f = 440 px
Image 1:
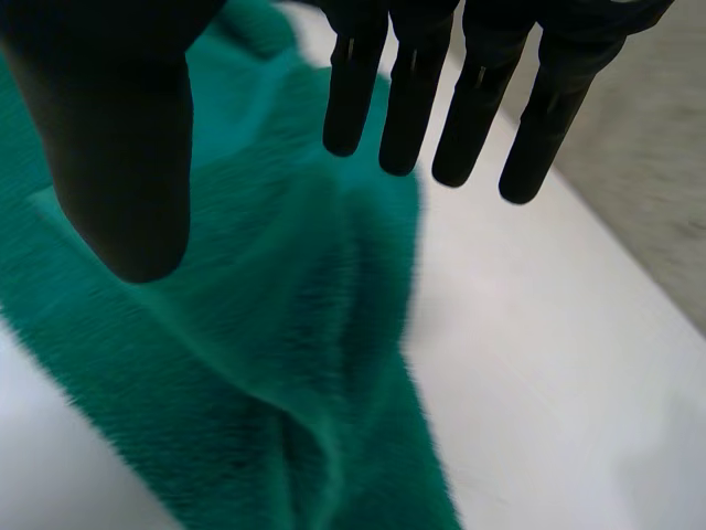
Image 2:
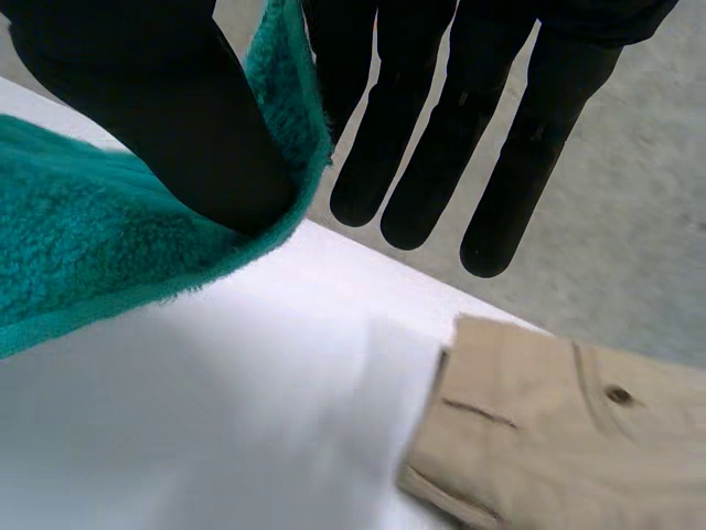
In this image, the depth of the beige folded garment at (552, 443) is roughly 0.246 m.
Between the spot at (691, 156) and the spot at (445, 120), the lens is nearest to the spot at (445, 120).
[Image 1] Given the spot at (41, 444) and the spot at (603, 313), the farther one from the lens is the spot at (603, 313).
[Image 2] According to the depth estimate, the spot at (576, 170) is 0.538 m from the camera.
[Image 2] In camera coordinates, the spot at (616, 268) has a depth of 0.567 m.
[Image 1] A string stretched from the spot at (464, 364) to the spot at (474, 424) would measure 0.037 m.
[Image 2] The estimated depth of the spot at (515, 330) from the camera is 0.359 m.
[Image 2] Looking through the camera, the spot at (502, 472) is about 0.226 m away.
